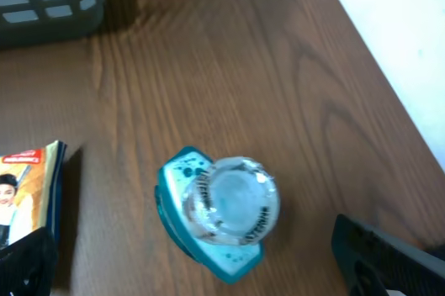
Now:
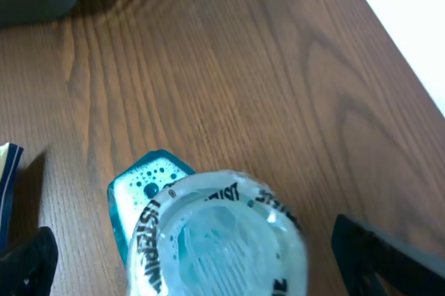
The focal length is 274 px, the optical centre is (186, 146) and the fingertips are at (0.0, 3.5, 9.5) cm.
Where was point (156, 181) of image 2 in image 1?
[190, 166]
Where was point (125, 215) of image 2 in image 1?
[172, 187]
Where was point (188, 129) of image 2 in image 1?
[197, 130]
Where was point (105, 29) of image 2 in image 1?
[127, 44]
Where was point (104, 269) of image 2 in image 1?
[133, 241]
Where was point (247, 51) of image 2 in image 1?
[246, 63]
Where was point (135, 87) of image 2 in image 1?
[153, 95]
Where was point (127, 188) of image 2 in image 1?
[172, 171]
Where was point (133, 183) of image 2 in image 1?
[176, 168]
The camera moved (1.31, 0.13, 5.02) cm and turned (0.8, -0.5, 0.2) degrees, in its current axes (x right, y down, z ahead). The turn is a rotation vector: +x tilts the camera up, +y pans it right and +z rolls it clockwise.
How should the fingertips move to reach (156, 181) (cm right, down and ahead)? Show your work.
Same point in image 1: (190, 166)
Lens distortion: small
Without the rotation = (190, 166) rotated by (-0.8, 0.5, -0.2) degrees = (192, 170)
Parallax in x = 192 - 156 = 36 px
Pixels from centre = 192 - 186 = 6 px
Depth = (focal length × move right - pixels from centre × move ahead) / parallax = (274 × 1.31 - 6 × 5.02) / 36 = (358.94 - 30.12) / 36 = 328.82 / 36 = 9.1 cm
Right of the camera = (x - centre x) × depth / focal length = (156 - 186) × 9.1 / 274 = -1.0 cm
Down from the camera = (y - centre y) × depth / focal length = (181 - 146) × 9.1 / 274 = 1.2 cm
From the fingertips = (right, down, depth) - fingertips = (-1.0, 1.2, 9.1) - (0.0, 3.5, 9.5) = (-1.0, -2.3, -0.4) cm
Between the fingers? no
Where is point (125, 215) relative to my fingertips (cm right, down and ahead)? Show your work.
Same point in image 1: (172, 187)
Lens distortion: small
Without the rotation = (172, 187) rotated by (-0.8, 0.5, -0.2) degrees = (175, 191)
Parallax in x = 175 - 125 = 50 px
Pixels from centre = 175 - 186 = -11 px
Depth = (focal length × move right - pixels from centre × move ahead) / parallax = (274 × 1.31 - (-11) × 5.02) / 50 = (358.94 - (-55.22)) / 50 = 414.16 / 50 = 8.3 cm
Right of the camera = (x - centre x) × depth / focal length = (125 - 186) × 8.3 / 274 = -1.8 cm
Down from the camera = (y - centre y) × depth / focal length = (215 - 146) × 8.3 / 274 = 2.1 cm
From the fingertips = (right, down, depth) - fingertips = (-1.8, 2.1, 8.3) - (0.0, 3.5, 9.5) = (-1.8, -1.4, -1.2) cm
Between the fingers? maybe
